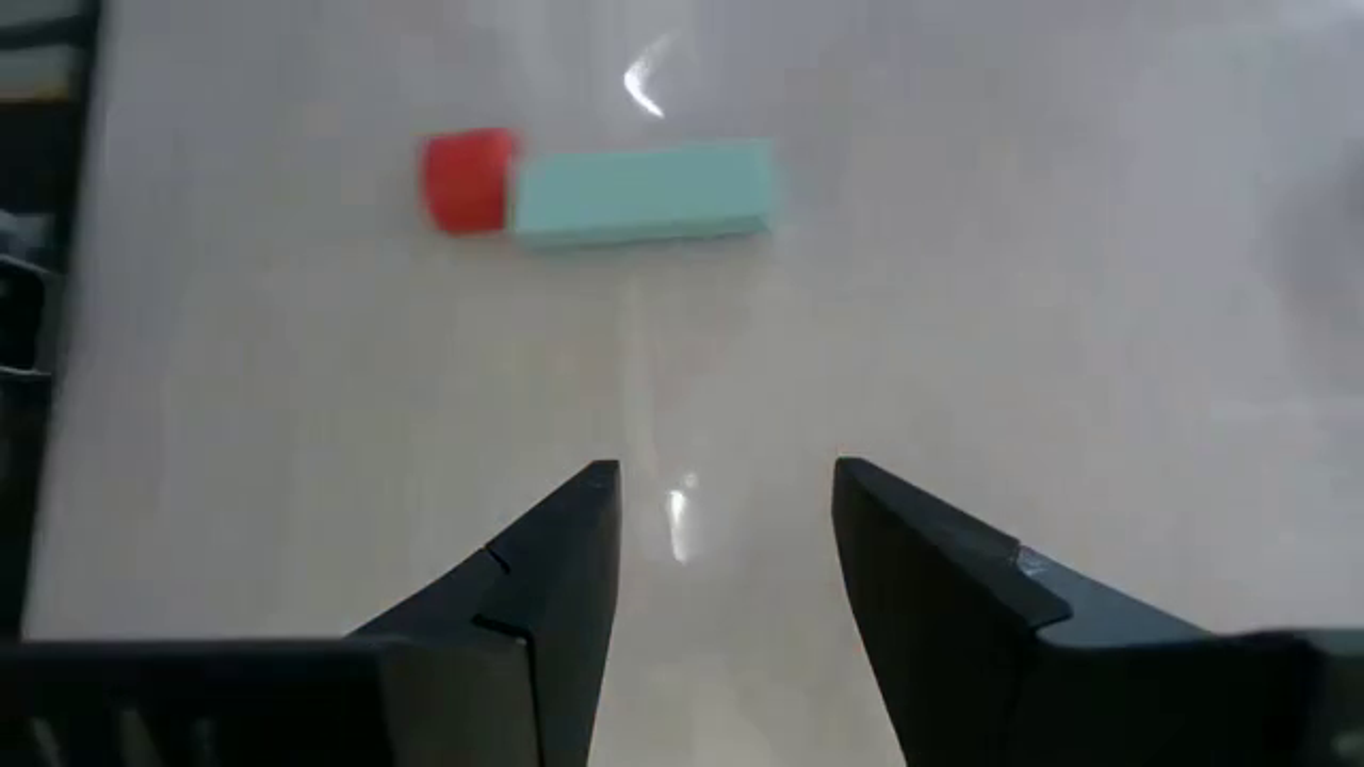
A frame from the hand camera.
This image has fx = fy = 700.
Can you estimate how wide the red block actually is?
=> around 3.0 centimeters
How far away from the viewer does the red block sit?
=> around 24.3 centimeters
